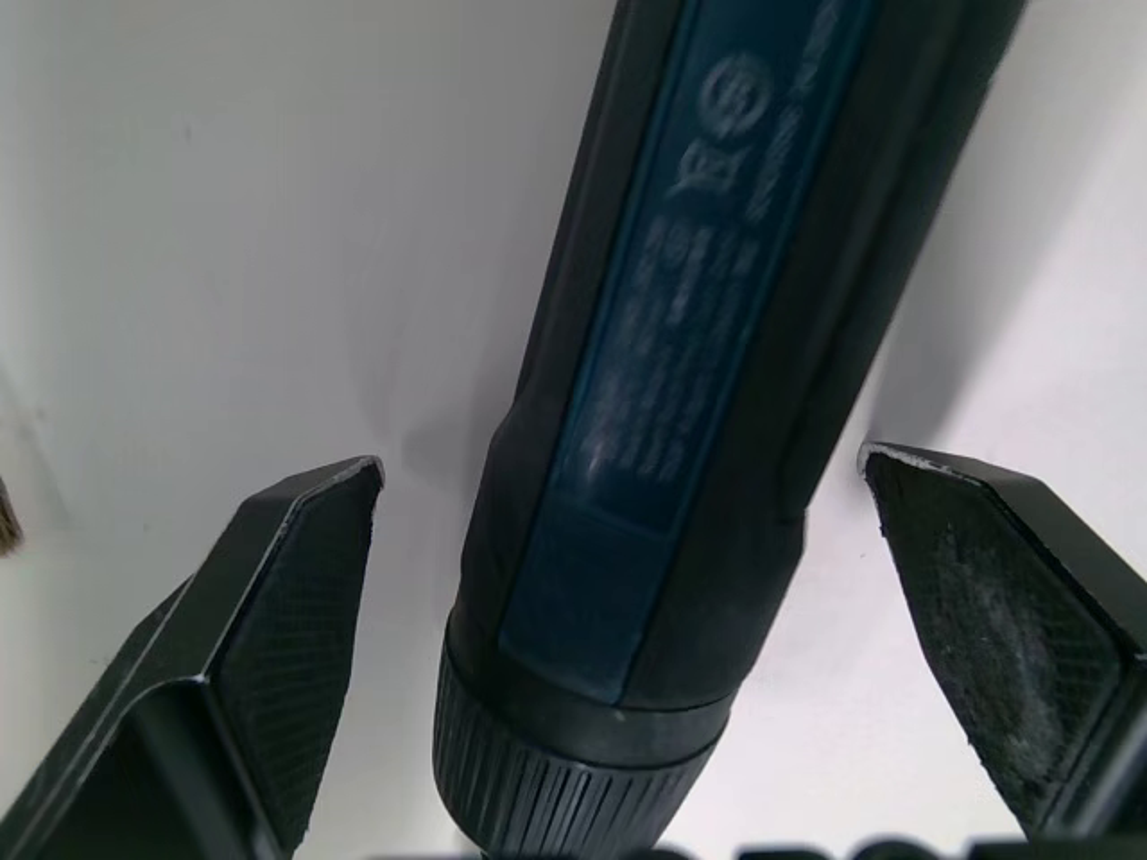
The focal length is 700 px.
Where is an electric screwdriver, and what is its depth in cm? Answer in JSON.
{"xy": [771, 144], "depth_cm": 6.1}
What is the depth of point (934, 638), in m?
0.085
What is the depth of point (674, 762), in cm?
8.6
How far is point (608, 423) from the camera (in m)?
0.070
